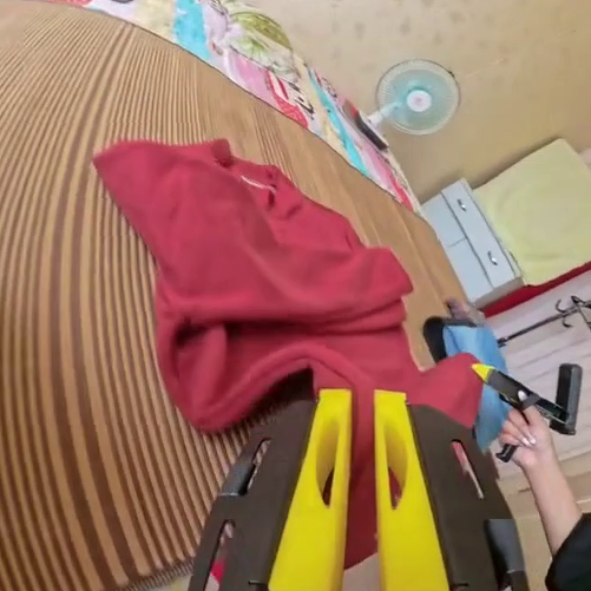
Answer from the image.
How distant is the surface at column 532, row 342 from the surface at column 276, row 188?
2.866m
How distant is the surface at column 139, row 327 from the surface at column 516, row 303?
3.118m
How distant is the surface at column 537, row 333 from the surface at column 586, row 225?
1.067m
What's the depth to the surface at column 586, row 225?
2.096m
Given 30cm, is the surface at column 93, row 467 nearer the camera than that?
Yes
